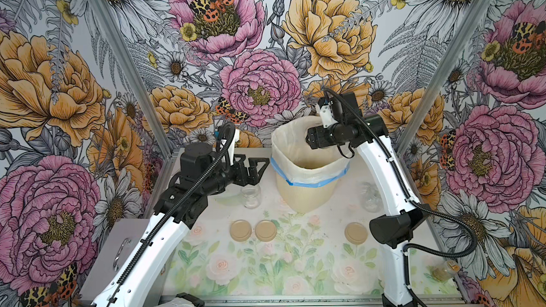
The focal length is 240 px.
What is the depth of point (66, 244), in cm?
66.1
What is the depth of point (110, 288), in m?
0.40
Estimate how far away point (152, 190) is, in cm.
113.0
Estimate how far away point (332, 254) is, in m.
0.90
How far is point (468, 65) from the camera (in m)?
0.84
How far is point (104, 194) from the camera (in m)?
0.81
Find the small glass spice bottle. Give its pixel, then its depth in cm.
(445, 270), 78.9 cm
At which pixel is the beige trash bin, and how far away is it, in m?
(299, 198), 0.849 m
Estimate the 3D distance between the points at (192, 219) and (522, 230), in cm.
86.1
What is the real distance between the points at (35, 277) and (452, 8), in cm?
141.3
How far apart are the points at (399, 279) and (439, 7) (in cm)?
86.6
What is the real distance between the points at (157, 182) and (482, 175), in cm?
129.9
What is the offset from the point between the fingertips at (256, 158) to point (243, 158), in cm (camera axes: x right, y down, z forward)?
-3.9, -0.3, 2.5
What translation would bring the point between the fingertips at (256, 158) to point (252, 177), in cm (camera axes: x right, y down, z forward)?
-0.4, 5.1, -8.5
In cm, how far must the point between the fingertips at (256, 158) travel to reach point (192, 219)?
25.8
